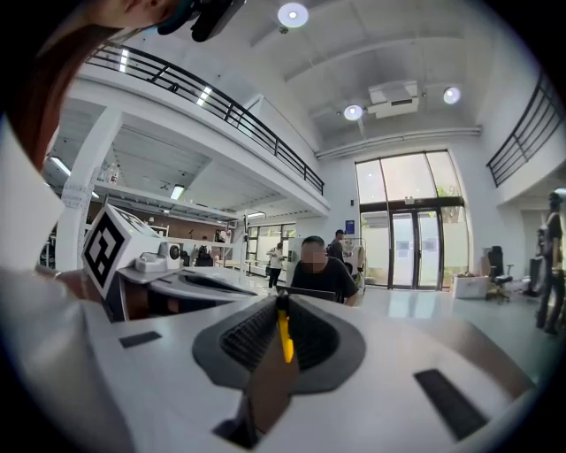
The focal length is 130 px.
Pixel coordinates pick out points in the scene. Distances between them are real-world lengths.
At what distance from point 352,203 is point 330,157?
186.4cm

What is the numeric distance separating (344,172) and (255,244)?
4.720 m

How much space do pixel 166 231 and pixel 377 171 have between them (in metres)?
8.208

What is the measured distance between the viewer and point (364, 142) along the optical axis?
11.349ft

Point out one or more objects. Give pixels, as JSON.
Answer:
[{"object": "utility knife", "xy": [284, 340]}]

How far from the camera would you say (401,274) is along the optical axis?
9.796ft

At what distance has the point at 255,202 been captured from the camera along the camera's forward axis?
3.794m

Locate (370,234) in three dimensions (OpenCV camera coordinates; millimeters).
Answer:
(2672, 226, 3717)

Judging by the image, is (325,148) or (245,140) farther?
(325,148)

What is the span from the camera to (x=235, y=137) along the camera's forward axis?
62.47 inches

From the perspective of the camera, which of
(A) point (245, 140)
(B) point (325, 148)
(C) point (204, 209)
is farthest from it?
(B) point (325, 148)

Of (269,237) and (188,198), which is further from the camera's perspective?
(269,237)

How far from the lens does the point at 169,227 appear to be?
177.54 inches

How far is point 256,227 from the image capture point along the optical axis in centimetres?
619.9

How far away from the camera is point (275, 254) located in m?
4.052

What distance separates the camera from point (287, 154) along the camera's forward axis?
116.85 inches

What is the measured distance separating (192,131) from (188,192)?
7.269 feet

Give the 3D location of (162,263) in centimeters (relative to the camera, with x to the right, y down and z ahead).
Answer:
(-147.4, 43.9, 124.1)
